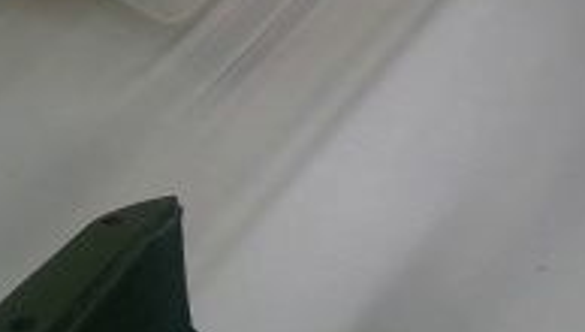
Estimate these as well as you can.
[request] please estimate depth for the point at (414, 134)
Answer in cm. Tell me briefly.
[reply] In camera coordinates, the point at (414, 134) has a depth of 18.2 centimeters.
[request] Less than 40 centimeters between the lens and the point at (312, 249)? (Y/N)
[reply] Y.
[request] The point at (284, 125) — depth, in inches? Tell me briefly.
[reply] Seen from the camera, the point at (284, 125) lies at a depth of 7.4 inches.
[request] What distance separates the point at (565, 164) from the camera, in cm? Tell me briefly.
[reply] The point at (565, 164) has a depth from the camera of 17.4 centimeters.
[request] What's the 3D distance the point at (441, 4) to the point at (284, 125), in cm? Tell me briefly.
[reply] The point at (441, 4) and the point at (284, 125) are 6.5 centimeters apart.
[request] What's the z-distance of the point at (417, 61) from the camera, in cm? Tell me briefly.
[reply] The estimated depth of the point at (417, 61) from the camera is 19.5 centimeters.
